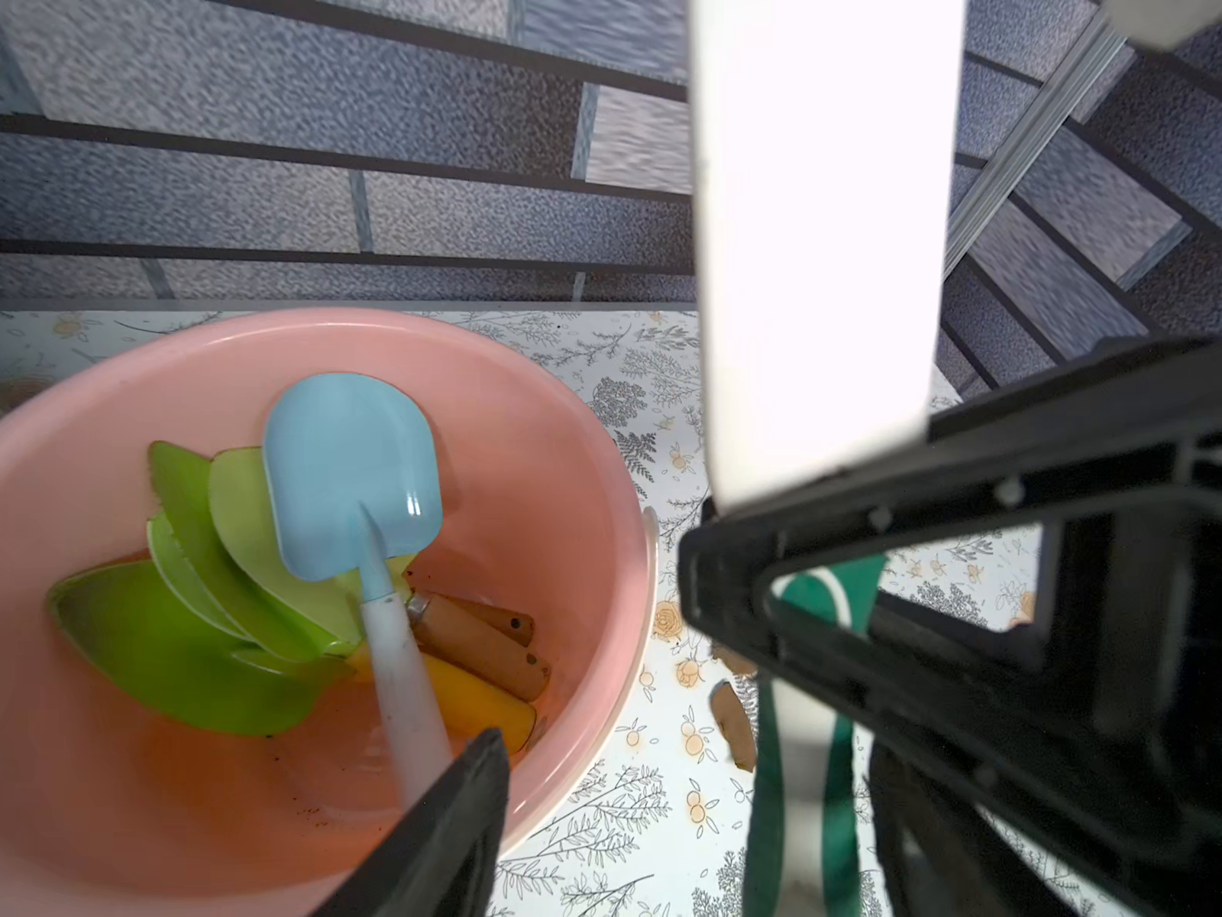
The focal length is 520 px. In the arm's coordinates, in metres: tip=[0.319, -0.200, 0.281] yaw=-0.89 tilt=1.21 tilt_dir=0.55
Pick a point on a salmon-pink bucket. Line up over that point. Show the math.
Salmon-pink bucket: at (594, 445)
Spot straight below the gripper: (683, 747)
Offset right in the image ≈ -0.017 m
Offset up in the image ≈ 0.132 m
Image right, in the arm's axes = (cos(yaw), sin(yaw)) = (cos(-0.89), sin(-0.89)) = (0.629, -0.777)
Image up, in the arm's axes = (-sin(yaw), cos(yaw)) = (0.777, 0.629)
Move = offset right × image right + offset up × image up = -0.017 × (0.629, -0.777) + 0.132 × (0.777, 0.629) = (0.092, 0.096) m
New position = tip + move = (0.319, -0.200) + (0.092, 0.096) = (0.411, -0.104) m
Distance to move = √(0.092² + 0.096²) = 0.133 m
Lined up before moving (within 0.02 m)? 0.133 ≥ 0.02, so no
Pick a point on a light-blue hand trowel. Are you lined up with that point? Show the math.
Light-blue hand trowel: at (352, 468)
Spot straight below the gripper: (683, 747)
Offset right in the image ≈ -0.117 m
Offset up in the image ≈ 0.121 m
Image right, in the arm's axes = (cos(yaw), sin(yaw)) = (cos(-0.89), sin(-0.89)) = (0.629, -0.777)
Image up, in the arm's axes = (-sin(yaw), cos(yaw)) = (0.777, 0.629)
Move = offset right × image right + offset up × image up = -0.117 × (0.629, -0.777) + 0.121 × (0.777, 0.629) = (0.020, 0.167) m
New position = tip + move = (0.319, -0.200) + (0.020, 0.167) = (0.339, -0.033) m
Distance to move = √(0.020² + 0.167²) = 0.168 m
Lined up (within 0.02 m)? 0.168 ≥ 0.02, so no
